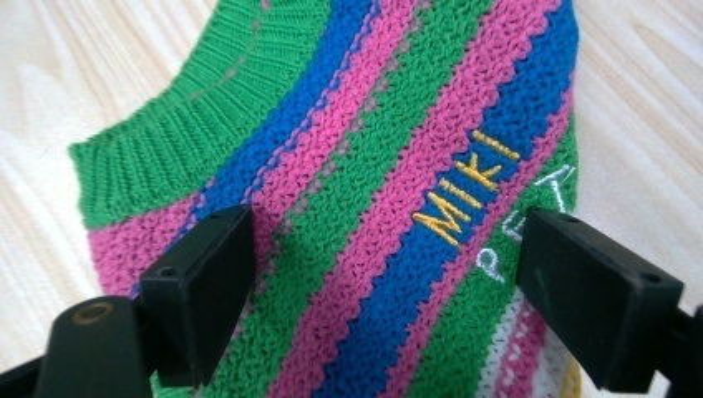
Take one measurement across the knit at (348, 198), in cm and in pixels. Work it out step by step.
Actual size ~ 12.4 cm
Edges: (82, 198), (574, 198)
Size in pixels = 574 - 82 = 492 px
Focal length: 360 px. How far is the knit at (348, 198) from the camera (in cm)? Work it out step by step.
Distance from the camera = focal length * actual size / size in pixels = 360 * 12.4 / 492 = 9.1 cm
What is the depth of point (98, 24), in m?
0.13
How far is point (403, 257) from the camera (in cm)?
8.6
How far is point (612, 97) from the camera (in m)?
0.12
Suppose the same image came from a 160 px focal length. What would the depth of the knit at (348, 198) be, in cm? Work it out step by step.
Distance from the camera = focal length * actual size / size in pixels = 160 * 12.4 / 492 = 4.0 cm
